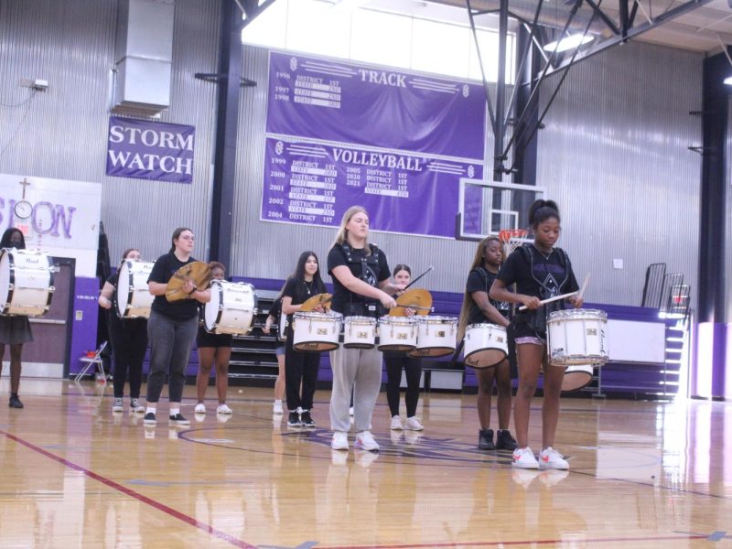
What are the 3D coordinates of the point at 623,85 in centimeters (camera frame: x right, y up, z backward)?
(645, 473, -2402)

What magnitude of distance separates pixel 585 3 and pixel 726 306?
872cm

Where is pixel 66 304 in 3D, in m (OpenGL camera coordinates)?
(-5.58, -0.55, -17.72)

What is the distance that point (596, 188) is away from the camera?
2352 centimetres

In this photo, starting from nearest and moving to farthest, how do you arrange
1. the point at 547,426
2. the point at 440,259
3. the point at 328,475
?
the point at 328,475 → the point at 547,426 → the point at 440,259

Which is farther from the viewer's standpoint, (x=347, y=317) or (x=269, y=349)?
(x=269, y=349)

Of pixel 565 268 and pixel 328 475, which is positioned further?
pixel 565 268

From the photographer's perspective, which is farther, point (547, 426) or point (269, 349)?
point (269, 349)

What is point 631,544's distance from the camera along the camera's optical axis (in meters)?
3.90

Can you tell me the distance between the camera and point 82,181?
18345 millimetres

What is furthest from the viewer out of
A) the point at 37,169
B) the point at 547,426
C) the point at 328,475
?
the point at 37,169

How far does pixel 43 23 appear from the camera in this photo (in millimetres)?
18505

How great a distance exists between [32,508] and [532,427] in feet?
24.9

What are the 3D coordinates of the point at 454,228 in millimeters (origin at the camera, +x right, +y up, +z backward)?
(2008, 1051, -21750)

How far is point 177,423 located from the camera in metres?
8.81

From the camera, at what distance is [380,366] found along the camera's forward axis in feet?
23.3

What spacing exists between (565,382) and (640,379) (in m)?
16.4

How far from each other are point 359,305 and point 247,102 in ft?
45.4

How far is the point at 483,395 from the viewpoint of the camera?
784cm

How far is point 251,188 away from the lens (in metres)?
20.1

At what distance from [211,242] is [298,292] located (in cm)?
1033

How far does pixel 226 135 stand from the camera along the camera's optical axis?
19367 millimetres

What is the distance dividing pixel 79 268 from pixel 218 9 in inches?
247
